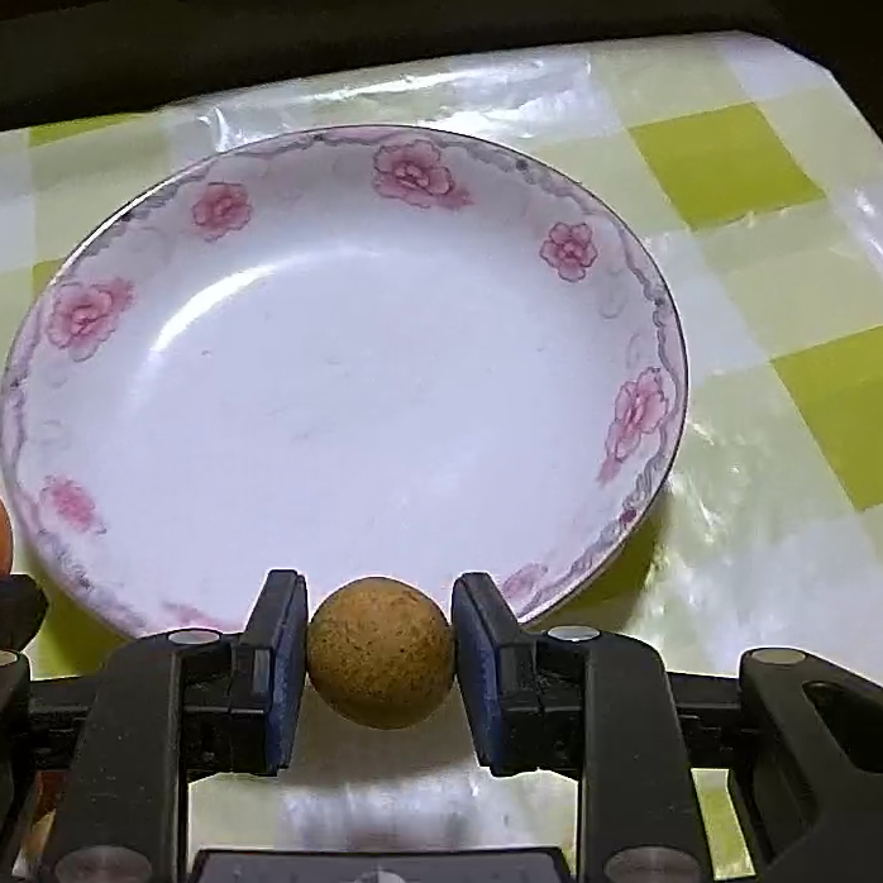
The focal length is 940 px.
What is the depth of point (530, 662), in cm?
10.5
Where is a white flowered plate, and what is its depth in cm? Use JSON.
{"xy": [583, 248], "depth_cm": 27.0}
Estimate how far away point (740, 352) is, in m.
0.273
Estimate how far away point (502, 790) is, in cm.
20.1
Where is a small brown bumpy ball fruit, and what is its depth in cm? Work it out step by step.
Pixel: (381, 653)
Edges: (380, 577), (380, 729)
Apparent size = 729 - 577 = 152 px
Physical size: about 2.3 cm
Distance = focal length * physical size / apparent size = 940 * 2.3 / 152 = 14.2 cm
